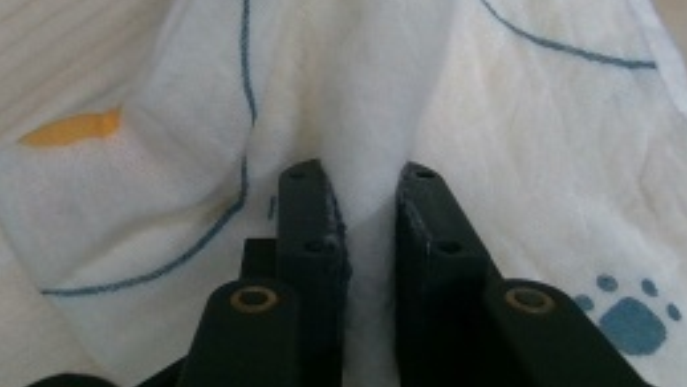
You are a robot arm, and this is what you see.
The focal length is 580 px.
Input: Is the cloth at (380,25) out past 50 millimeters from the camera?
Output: yep
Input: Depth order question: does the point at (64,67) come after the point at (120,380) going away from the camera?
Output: yep
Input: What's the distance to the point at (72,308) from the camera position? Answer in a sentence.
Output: The scene depth at the point at (72,308) is 99 millimeters.
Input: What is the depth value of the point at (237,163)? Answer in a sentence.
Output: Looking through the camera, the point at (237,163) is about 97 millimeters away.
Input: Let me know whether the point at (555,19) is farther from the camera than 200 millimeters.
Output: nope
